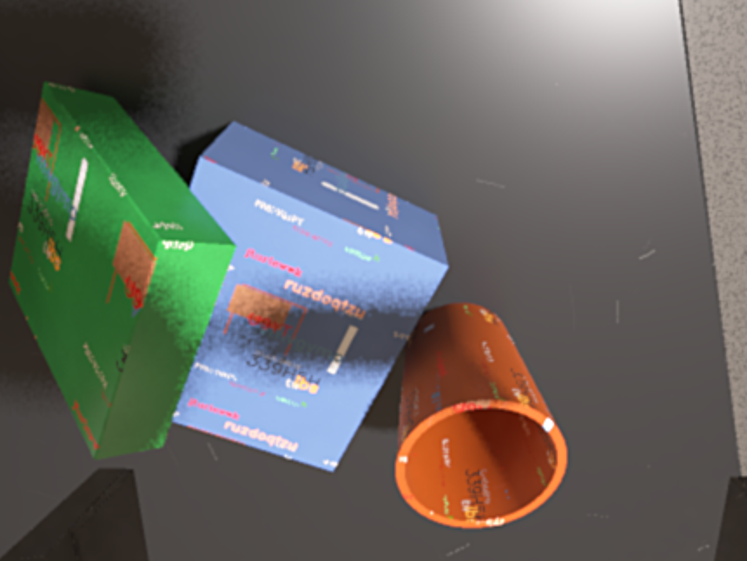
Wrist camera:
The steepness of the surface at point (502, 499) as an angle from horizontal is 86°.
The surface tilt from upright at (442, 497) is 4°.
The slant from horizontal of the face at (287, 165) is 90°.
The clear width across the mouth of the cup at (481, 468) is 2 inches.
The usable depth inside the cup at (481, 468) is 3 inches.
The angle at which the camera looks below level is 64°.
